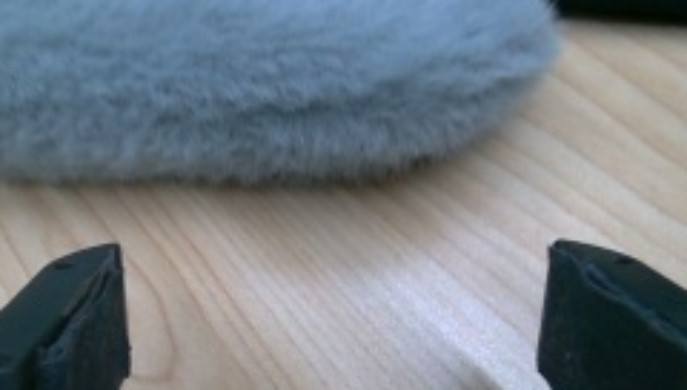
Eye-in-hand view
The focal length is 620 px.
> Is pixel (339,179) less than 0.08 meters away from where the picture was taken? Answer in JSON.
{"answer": false}
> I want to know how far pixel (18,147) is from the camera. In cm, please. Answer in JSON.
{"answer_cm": 12.5}
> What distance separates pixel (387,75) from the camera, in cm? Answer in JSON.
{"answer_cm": 11.7}
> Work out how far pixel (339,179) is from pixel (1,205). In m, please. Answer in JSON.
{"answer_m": 0.077}
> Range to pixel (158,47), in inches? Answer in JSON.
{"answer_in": 4.7}
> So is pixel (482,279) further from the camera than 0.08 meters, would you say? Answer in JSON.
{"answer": true}
